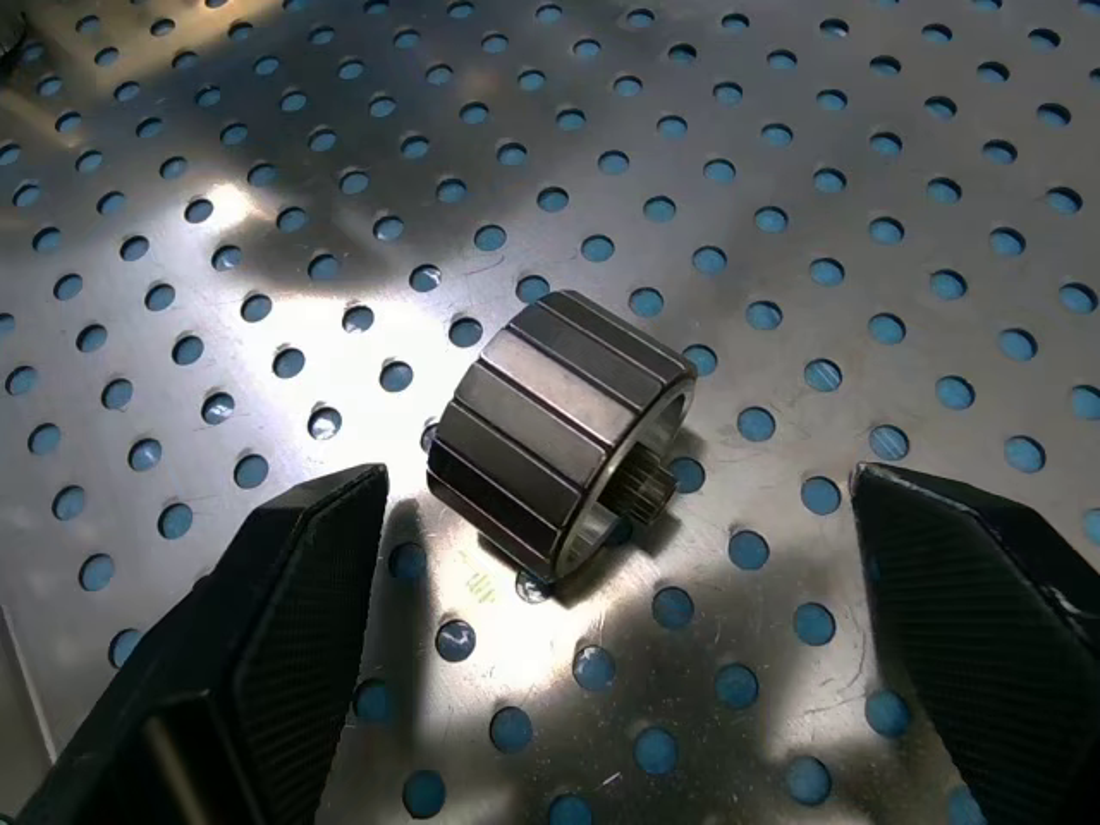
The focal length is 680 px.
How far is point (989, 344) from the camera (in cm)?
11.3
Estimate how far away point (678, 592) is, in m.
0.102
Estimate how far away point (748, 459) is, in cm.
10.8
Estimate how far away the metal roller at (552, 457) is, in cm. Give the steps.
Physical size: about 3.4 cm
Opposite edges: (495, 544), (637, 331)
Apparent size = sqrt((637 - 495)^2 + (544 - 331)^2) = 256 px
Depth = focal length * physical size / apparent size = 680 * 3.4 / 256 = 9.0 cm
